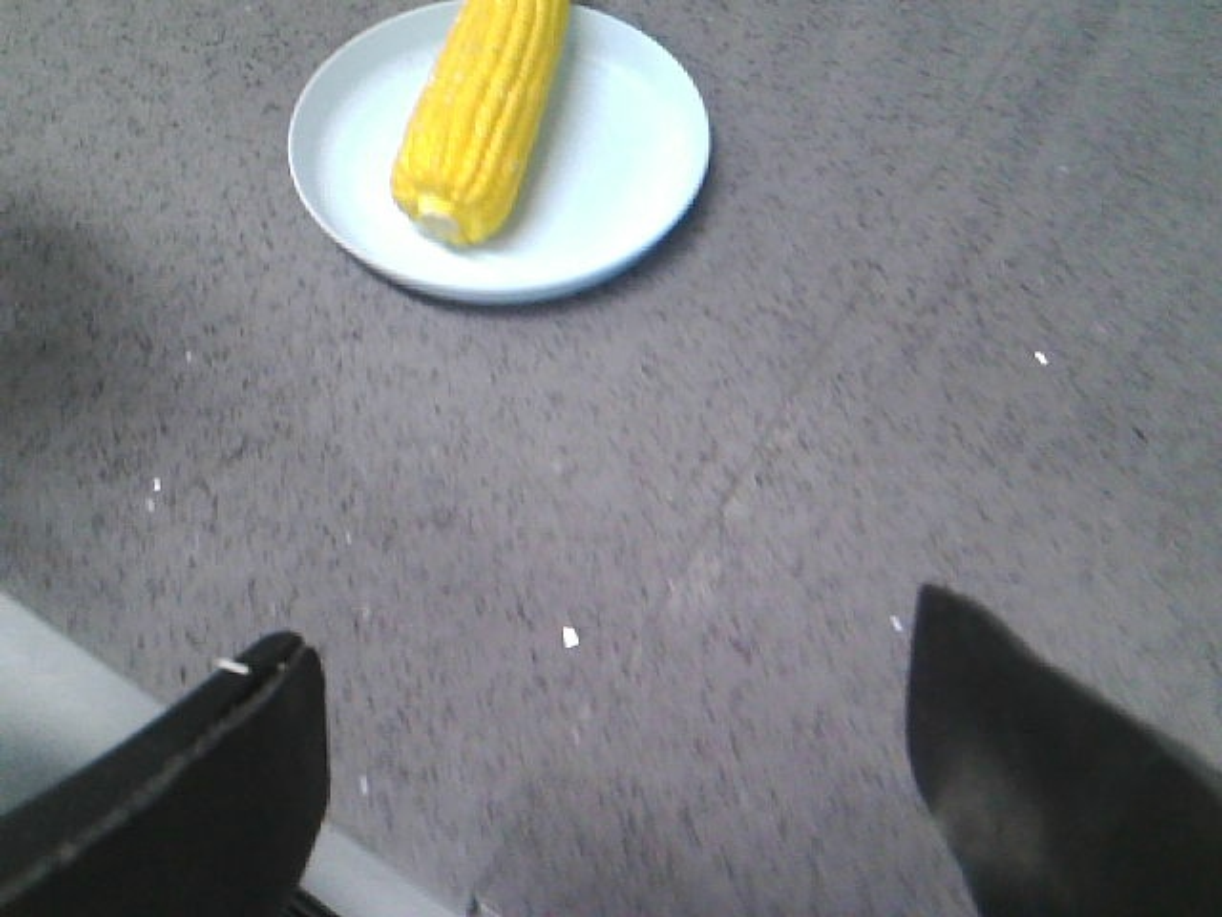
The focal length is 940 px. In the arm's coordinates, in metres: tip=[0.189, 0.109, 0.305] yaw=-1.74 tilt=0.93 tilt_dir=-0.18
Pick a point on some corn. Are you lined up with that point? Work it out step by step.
Corn: pixel (472, 128)
Going straight down, the gripper lands at: (620, 901)
Gap right in the image ≈ -0.054 m
Gap up in the image ≈ 0.273 m
Image right, in the arm's axes = (cos(yaw), sin(yaw)) = (cos(-1.74), sin(-1.74)) = (-0.168, -0.986)
Image up, in the arm's axes = (-sin(yaw), cos(yaw)) = (0.986, -0.168)
Move = gap right × image right + gap up × image up = -0.054 × (-0.168, -0.986) + 0.273 × (0.986, -0.168) = (0.278, 0.007) m
New position = tip + move = (0.189, 0.109) + (0.278, 0.007) = (0.467, 0.116) m
Length of the move = √(0.278² + 0.007²) = 0.278 m
Lined up (within 0.02 m)? 0.278 ≥ 0.02, so no
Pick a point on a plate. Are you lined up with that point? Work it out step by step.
Plate: pixel (621, 151)
Going straight down, the gripper lands at: (620, 901)
Gap right in the image ≈ 0.007 m
Gap up in the image ≈ 0.310 m
Image right, in the arm's axes = (cos(yaw), sin(yaw)) = (cos(-1.74), sin(-1.74)) = (-0.168, -0.986)
Image up, in the arm's axes = (-sin(yaw), cos(yaw)) = (0.986, -0.168)
Move = gap right × image right + gap up × image up = 0.007 × (-0.168, -0.986) + 0.310 × (0.986, -0.168) = (0.304, -0.059) m
New position = tip + move = (0.189, 0.109) + (0.304, -0.059) = (0.493, 0.050) m
Length of the move = √(0.304² + (-0.059)²) = 0.310 m
Lined up (within 0.02 m)? 0.310 ≥ 0.02, so no
